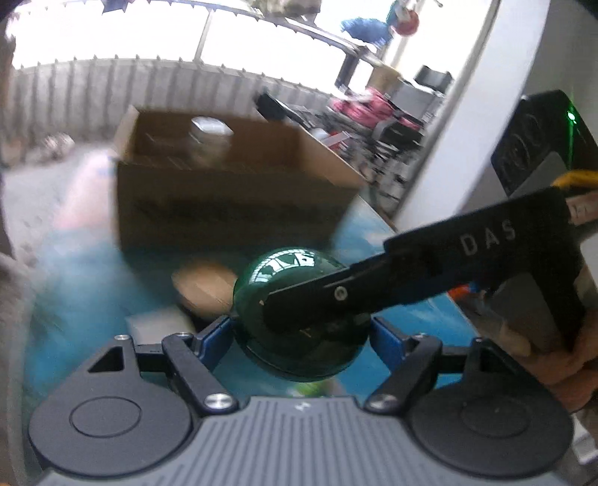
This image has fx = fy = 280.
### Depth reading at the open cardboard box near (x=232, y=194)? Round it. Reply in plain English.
The open cardboard box near (x=232, y=194) has a depth from the camera of 0.29 m.

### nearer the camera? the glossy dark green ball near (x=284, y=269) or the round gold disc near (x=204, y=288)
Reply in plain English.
Between the round gold disc near (x=204, y=288) and the glossy dark green ball near (x=284, y=269), the nearer to the camera turns out to be the glossy dark green ball.

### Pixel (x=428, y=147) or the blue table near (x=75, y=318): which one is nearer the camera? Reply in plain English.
Comparing pixel (x=428, y=147) and the blue table near (x=75, y=318), the smaller distance from the camera belongs to the blue table near (x=75, y=318).

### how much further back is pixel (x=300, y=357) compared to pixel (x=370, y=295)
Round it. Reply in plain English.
The depth gap between pixel (x=370, y=295) and the farther pixel (x=300, y=357) is 0.02 m.

